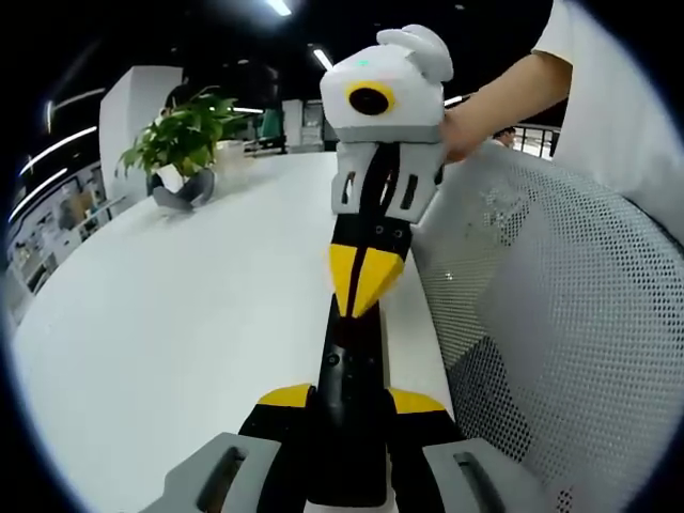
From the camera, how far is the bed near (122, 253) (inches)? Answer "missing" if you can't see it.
missing

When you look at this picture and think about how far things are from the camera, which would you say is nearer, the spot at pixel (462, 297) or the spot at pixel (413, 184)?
spot at pixel (413, 184)

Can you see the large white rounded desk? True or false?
true

